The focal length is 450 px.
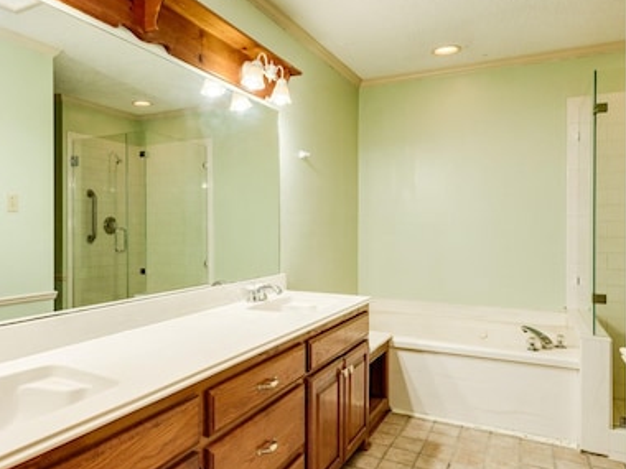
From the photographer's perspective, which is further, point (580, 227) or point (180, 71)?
point (580, 227)

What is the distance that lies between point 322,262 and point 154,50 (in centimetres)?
189

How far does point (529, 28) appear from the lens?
300 cm

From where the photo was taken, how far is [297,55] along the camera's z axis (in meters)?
2.84

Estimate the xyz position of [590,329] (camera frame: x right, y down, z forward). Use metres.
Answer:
(1.58, 0.55, 2.81)

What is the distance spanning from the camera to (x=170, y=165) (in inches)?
79.9

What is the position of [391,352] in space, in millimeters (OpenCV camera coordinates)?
(501, 792, 3089)

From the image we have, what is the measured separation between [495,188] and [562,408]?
5.20 feet

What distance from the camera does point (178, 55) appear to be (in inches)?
74.2

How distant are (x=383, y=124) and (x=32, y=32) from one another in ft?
9.70

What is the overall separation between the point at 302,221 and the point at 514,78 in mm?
1975

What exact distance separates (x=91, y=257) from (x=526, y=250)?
3.08m

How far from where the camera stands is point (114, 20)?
1.55 metres

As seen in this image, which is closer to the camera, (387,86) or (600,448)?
(600,448)

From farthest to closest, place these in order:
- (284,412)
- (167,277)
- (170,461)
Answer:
1. (167,277)
2. (284,412)
3. (170,461)

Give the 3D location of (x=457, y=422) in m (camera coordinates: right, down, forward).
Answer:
(0.89, 1.18, 2.96)

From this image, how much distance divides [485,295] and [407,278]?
23.0 inches

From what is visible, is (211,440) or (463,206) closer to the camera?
(211,440)

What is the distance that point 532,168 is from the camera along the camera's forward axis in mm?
3509

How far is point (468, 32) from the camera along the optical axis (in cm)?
299

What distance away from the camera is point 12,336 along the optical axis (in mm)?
1209

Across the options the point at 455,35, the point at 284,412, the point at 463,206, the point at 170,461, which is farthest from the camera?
the point at 463,206

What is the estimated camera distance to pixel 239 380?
134 cm
